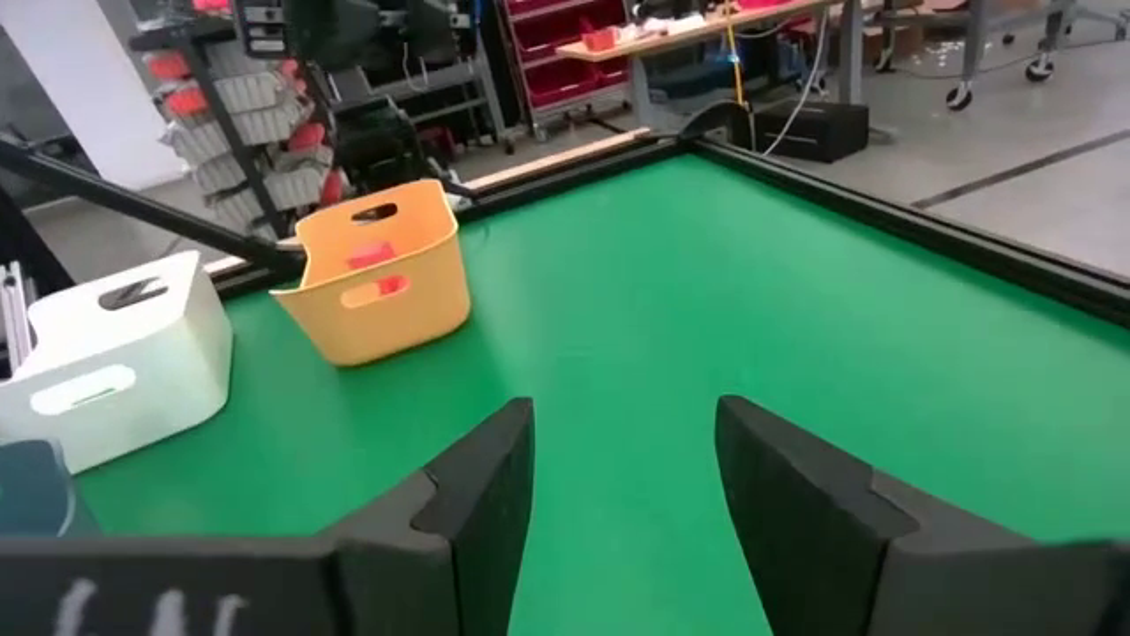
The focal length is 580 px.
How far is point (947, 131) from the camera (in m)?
2.665
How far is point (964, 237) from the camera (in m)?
0.378
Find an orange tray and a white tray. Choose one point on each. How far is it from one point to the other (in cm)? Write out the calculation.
Orange tray: pixel (380, 265), depth ≈ 39.0 cm
White tray: pixel (115, 355), depth ≈ 37.5 cm
Difference across the image ≈ 18.2 cm
Depth difference = 39.0 - 37.5 = 1.5 cm
Distance = √(difference across the image² + depth difference²) = √(18.2² + 1.5²) = 18.3 cm
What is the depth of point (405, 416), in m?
0.374
